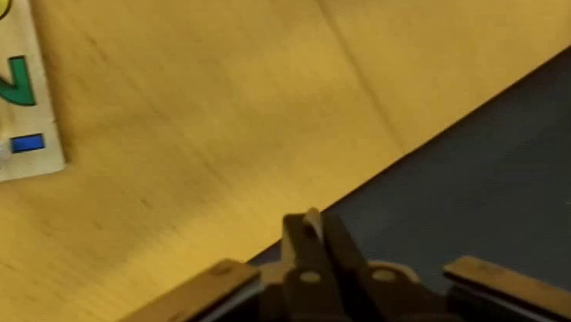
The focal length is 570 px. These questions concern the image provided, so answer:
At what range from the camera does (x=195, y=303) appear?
4.30 inches

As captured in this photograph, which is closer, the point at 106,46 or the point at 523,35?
the point at 106,46

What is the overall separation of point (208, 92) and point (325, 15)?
77 millimetres

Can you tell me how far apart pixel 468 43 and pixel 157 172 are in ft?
0.681

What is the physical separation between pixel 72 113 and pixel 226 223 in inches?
5.42

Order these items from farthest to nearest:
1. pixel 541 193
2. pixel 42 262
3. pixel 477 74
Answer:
pixel 541 193 > pixel 477 74 > pixel 42 262

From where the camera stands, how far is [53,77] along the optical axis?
0.285 m

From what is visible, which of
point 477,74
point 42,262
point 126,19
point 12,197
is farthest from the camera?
point 477,74

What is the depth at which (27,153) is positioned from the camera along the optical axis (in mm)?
299

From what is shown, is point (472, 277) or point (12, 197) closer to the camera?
point (472, 277)

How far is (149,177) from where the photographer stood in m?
0.347

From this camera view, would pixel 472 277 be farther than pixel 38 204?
No

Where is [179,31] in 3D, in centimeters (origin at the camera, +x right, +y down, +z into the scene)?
(-5.6, -6.7, 29.6)

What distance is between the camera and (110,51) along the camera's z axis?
11.36 inches

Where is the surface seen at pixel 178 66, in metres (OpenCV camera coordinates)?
(-0.058, -0.051, 0.308)

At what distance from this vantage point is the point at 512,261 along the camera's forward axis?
0.400 m

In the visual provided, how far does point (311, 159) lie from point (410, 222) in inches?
4.26

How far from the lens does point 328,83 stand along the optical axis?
35.1 centimetres

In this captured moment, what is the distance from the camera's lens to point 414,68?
36.8cm

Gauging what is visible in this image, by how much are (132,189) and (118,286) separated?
0.091 meters

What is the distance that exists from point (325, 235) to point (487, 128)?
301 mm

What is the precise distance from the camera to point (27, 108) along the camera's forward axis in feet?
0.927

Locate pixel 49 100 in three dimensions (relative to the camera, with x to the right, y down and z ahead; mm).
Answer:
(-122, -32, 285)
